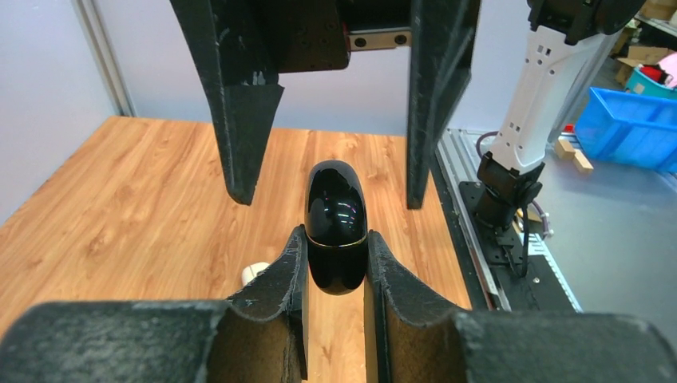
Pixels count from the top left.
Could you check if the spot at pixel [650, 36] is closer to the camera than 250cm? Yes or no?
no
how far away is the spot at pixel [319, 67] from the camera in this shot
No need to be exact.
18cm
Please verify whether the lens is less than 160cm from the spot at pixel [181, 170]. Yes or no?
yes
